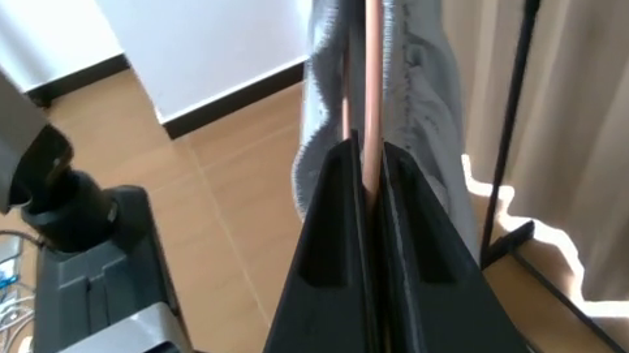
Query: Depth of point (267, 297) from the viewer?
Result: 130.3 centimetres
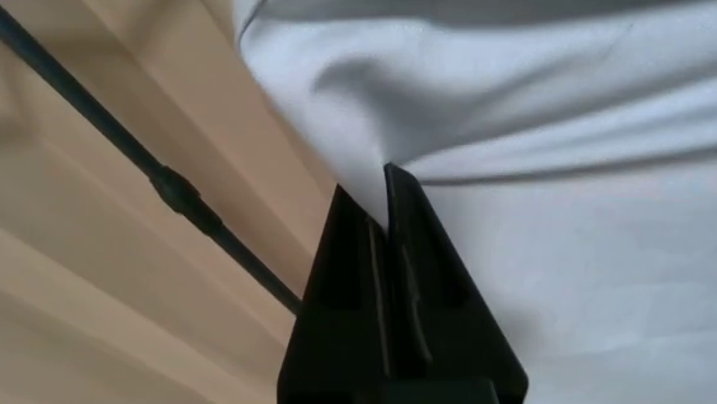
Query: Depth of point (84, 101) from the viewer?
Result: 37.1 centimetres
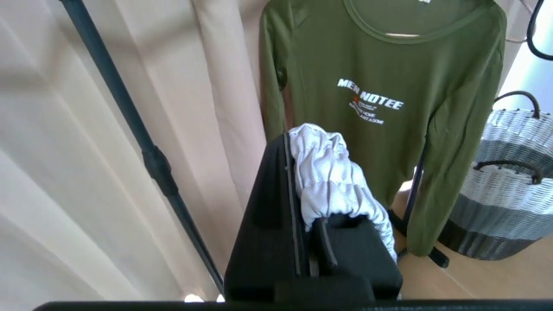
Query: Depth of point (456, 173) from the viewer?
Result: 66.8 centimetres
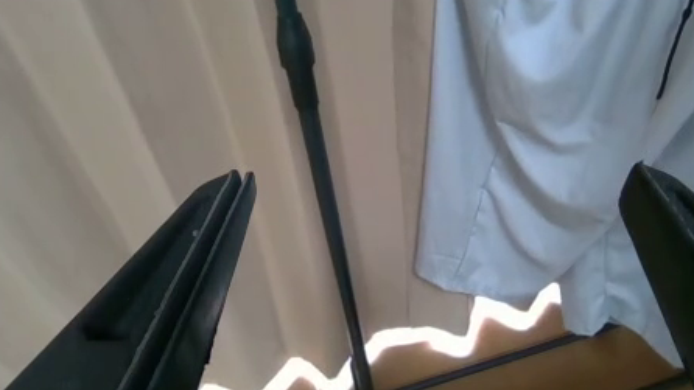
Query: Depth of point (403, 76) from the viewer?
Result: 77.2 centimetres
